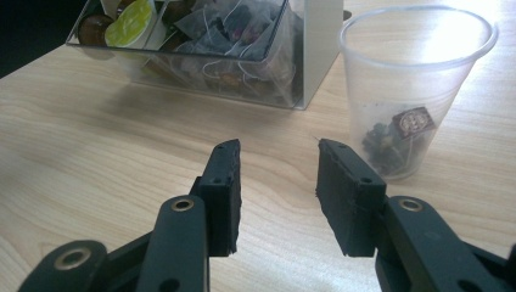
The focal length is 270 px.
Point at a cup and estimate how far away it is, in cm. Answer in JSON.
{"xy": [413, 46], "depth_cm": 16.0}
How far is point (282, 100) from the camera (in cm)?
24.2
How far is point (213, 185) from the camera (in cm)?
7.3
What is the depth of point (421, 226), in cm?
6.1
